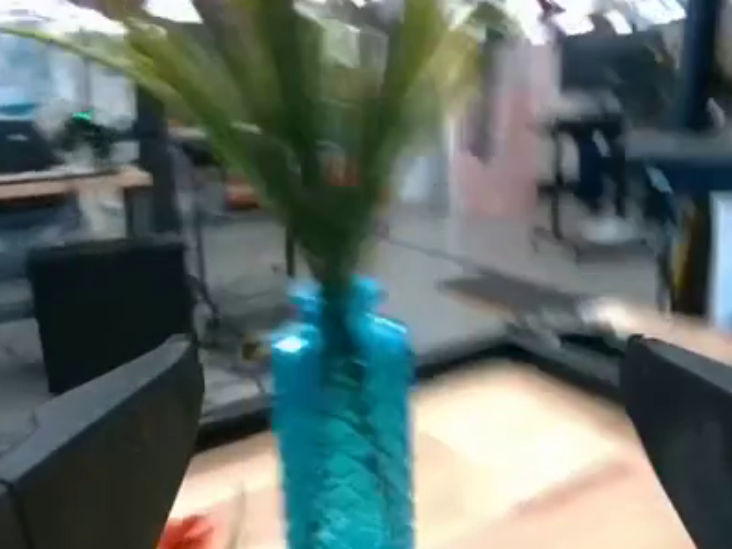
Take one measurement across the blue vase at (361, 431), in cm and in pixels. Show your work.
Actual span ≈ 4.7 cm
Endpoints: (278, 433), (409, 431)
Apparent span = √((409 − 278)² + (433 − 431)²) = 131 px
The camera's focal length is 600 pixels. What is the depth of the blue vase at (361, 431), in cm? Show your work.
Depth = focal length × actual span / apparent span = 600 × 4.7 / 131 = 21.5 cm
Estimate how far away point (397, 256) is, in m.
4.175
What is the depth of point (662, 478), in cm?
9.5
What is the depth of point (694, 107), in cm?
71.2
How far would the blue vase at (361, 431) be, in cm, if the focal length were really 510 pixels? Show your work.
Depth = focal length × actual span / apparent span = 510 × 4.7 / 131 = 18.3 cm
